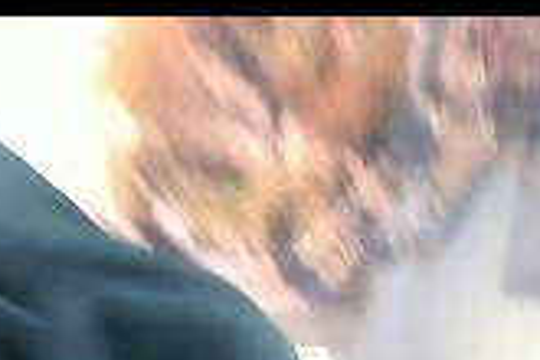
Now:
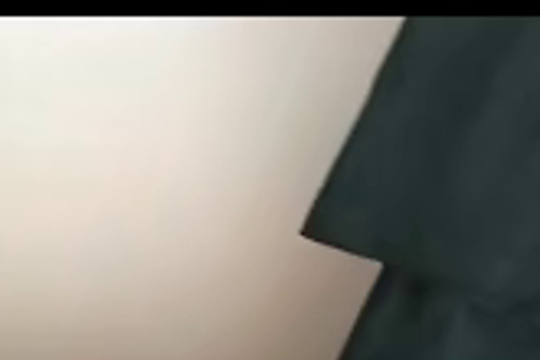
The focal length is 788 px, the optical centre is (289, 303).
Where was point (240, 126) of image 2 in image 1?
out of view
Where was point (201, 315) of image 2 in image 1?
out of view
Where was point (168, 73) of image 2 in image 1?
out of view
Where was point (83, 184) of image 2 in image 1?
out of view
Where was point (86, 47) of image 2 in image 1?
out of view
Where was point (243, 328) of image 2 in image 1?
out of view
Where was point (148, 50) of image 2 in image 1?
out of view
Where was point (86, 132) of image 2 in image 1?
out of view
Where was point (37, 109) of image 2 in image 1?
out of view
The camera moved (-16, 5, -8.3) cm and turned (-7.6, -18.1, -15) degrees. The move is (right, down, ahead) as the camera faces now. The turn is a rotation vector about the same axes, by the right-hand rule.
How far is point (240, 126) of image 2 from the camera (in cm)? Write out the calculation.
Same point in image 1: out of view, so can't triangulate
Estimated depth: about 29.2 cm
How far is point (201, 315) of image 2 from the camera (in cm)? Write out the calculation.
Same point in image 1: out of view, so can't triangulate
Estimated depth: about 32.0 cm
